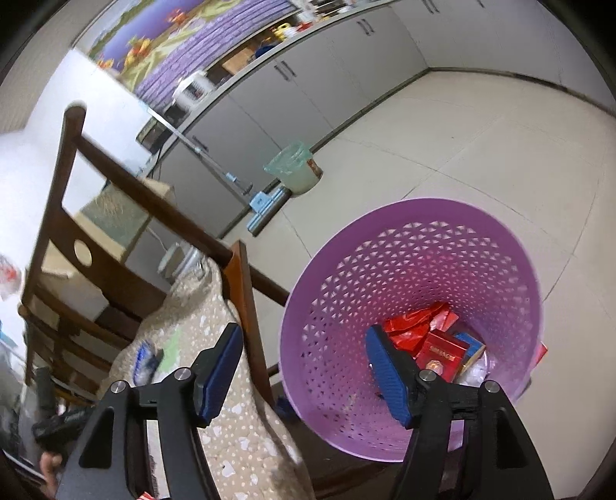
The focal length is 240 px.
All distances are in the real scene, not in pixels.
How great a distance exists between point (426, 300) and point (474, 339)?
104 mm

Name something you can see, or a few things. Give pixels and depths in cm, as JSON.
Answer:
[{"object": "purple basket", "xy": [331, 277], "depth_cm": 24.6}, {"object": "red box", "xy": [443, 350], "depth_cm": 22.8}]

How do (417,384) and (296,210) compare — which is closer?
(417,384)

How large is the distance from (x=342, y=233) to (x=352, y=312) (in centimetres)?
10.1

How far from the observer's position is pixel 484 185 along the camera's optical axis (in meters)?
0.568

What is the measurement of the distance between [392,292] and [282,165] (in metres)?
1.017

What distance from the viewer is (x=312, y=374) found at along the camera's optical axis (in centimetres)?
20.1

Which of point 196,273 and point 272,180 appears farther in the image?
point 272,180

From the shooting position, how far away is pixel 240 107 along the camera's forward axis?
1.148 m

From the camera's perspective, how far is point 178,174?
4.096 feet

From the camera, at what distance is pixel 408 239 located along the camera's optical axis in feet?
0.750

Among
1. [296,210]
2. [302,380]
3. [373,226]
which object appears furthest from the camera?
[296,210]

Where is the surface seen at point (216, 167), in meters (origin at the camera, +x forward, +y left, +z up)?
(1.257, 0.517, 0.584)

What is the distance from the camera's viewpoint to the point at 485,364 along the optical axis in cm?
24.2

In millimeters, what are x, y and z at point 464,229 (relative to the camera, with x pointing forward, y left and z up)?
(173, -142, 33)

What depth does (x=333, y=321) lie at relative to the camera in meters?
0.254

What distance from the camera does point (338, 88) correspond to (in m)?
1.237

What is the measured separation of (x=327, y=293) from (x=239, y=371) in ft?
0.393
